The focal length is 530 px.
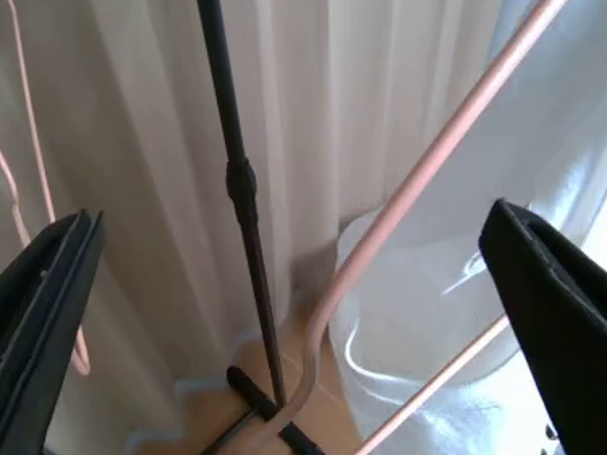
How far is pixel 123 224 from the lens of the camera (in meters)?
0.775

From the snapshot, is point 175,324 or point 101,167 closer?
point 101,167

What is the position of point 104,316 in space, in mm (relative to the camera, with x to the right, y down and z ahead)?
(-336, 149, 851)

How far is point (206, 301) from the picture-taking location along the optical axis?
1.078m

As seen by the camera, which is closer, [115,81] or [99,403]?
[115,81]

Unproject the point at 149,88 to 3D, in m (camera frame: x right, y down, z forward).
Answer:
(-0.203, -0.183, 0.681)

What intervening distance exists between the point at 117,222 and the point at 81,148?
0.150 m

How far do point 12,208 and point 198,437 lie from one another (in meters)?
0.834

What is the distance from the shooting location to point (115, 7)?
0.585m

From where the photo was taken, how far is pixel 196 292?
1.027m

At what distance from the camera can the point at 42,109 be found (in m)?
0.583

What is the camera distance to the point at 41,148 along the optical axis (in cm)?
60.7

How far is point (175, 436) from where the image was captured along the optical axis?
1245 millimetres

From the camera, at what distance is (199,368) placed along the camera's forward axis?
4.056 ft

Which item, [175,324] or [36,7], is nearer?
[36,7]

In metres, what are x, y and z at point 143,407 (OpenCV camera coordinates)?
(-0.350, 0.392, 1.103)

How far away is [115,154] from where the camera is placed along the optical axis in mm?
696

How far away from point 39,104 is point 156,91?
0.159 m

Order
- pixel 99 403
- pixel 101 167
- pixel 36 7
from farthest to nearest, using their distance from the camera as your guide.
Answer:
pixel 99 403 > pixel 101 167 > pixel 36 7

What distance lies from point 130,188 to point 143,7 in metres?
0.253

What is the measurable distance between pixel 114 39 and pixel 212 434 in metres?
0.972

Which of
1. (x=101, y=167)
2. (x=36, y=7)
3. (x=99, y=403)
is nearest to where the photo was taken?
(x=36, y=7)

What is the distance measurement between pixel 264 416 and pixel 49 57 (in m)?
0.982
